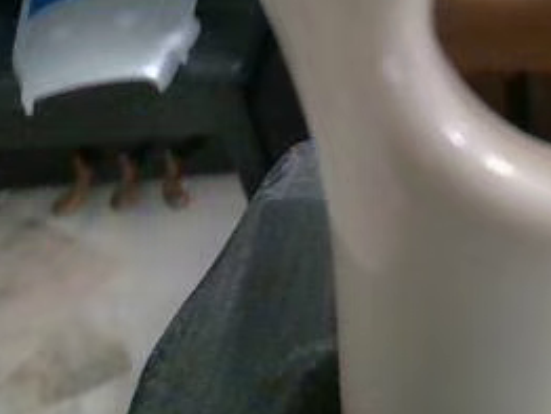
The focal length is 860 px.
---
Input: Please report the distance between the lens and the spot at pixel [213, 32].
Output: 30.4in
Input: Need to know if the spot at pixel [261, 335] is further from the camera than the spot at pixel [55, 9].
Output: no
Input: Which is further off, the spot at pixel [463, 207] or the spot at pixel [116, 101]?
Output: the spot at pixel [116, 101]
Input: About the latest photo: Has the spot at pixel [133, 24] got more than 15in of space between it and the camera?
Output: yes
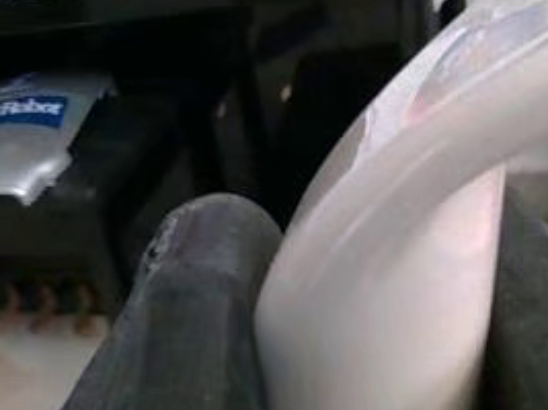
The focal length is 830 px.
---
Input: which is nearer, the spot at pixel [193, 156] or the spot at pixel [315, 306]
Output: the spot at pixel [315, 306]
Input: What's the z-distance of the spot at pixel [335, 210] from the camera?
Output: 2.4in
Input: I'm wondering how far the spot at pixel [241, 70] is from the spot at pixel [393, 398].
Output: 38.4in
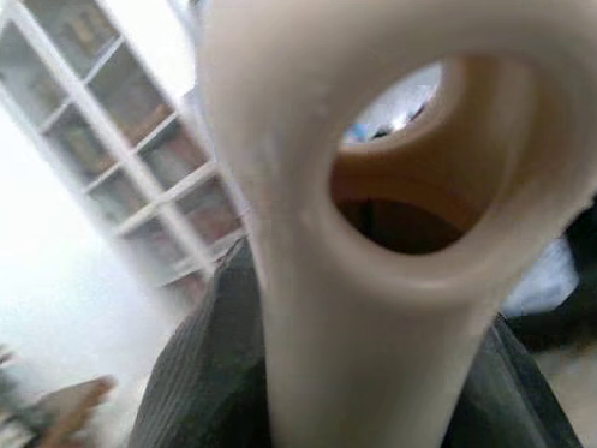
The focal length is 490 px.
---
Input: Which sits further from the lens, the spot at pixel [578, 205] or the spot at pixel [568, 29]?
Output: the spot at pixel [578, 205]
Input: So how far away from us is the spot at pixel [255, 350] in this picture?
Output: 2.3in
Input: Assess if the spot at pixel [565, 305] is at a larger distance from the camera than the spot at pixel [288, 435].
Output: yes
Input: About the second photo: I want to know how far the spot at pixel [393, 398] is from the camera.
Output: 2.6in
